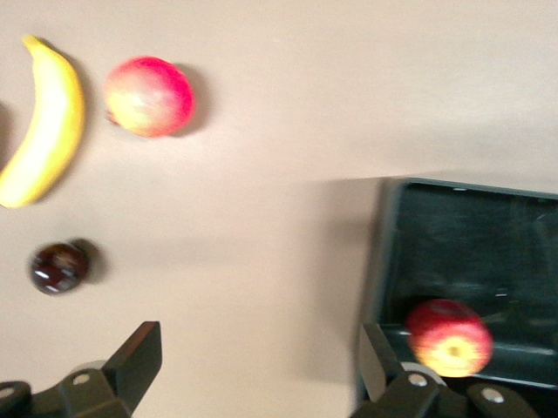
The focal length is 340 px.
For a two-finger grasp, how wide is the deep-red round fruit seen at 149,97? 80 mm
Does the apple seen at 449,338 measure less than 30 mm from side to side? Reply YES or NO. NO
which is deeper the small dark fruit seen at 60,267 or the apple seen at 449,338 the small dark fruit
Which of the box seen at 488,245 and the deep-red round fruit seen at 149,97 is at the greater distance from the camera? the box
